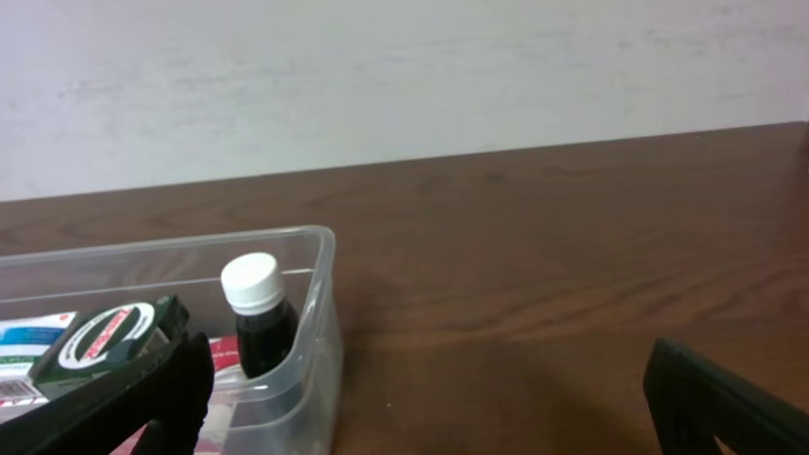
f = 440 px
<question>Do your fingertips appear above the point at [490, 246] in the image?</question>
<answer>no</answer>
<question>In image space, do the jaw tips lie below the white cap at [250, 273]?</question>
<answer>yes</answer>
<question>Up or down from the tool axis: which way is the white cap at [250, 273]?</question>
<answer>down</answer>
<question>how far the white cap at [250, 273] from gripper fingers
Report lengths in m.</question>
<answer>0.159 metres</answer>
